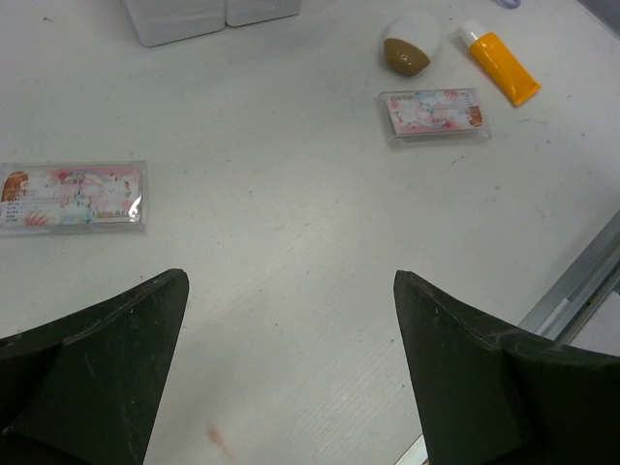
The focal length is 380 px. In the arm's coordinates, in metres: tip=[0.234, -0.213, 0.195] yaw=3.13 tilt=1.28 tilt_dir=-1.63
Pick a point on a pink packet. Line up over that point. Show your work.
Pink packet: at (73, 196)
Spot straight below the gripper: (260, 337)
Gap right in the image ≈ -0.162 m
Gap up in the image ≈ 0.107 m
Image right, in the arm's axes = (cos(yaw), sin(yaw)) = (cos(3.13), sin(3.13)) = (-1.000, 0.012)
Image up, in the arm's axes = (-sin(yaw), cos(yaw)) = (-0.012, -1.000)
Move = gap right * image right + gap up * image up = -0.162 * (-1.000, 0.012) + 0.107 * (-0.012, -1.000) = (0.161, -0.109) m
New position = tip + move = (0.234, -0.213) + (0.161, -0.109) = (0.395, -0.322) m
Distance to move = sqrt(0.161^2 + (-0.109)^2) = 0.194 m
Lined up before moving (within 0.02 m)? 0.194 >= 0.02, so no
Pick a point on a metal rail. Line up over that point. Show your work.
Metal rail: at (581, 286)
Spot straight below the gripper: (260, 337)
Gap right in the image ≈ 0.317 m
Gap up in the image ≈ 0.057 m
Image right, in the arm's axes = (cos(yaw), sin(yaw)) = (cos(3.13), sin(3.13)) = (-1.000, 0.012)
Image up, in the arm's axes = (-sin(yaw), cos(yaw)) = (-0.012, -1.000)
Move = gap right * image right + gap up * image up = 0.317 * (-1.000, 0.012) + 0.057 * (-0.012, -1.000) = (-0.318, -0.053) m
New position = tip + move = (0.234, -0.213) + (-0.318, -0.053) = (-0.084, -0.266) m
Distance to move = sqrt((-0.318)^2 + (-0.053)^2) = 0.322 m
Lined up before moving (within 0.02 m)? 0.322 >= 0.02, so no
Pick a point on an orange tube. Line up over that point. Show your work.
Orange tube: at (499, 66)
Spot straight below the gripper: (260, 337)
Gap right in the image ≈ 0.259 m
Gap up in the image ≈ 0.309 m
Image right, in the arm's axes = (cos(yaw), sin(yaw)) = (cos(3.13), sin(3.13)) = (-1.000, 0.012)
Image up, in the arm's axes = (-sin(yaw), cos(yaw)) = (-0.012, -1.000)
Move = gap right * image right + gap up * image up = 0.259 * (-1.000, 0.012) + 0.309 * (-0.012, -1.000) = (-0.263, -0.306) m
New position = tip + move = (0.234, -0.213) + (-0.263, -0.306) = (-0.029, -0.519) m
Distance to move = sqrt((-0.263)^2 + (-0.306)^2) = 0.403 m
Lined up before moving (within 0.02 m)? 0.403 >= 0.02, so no
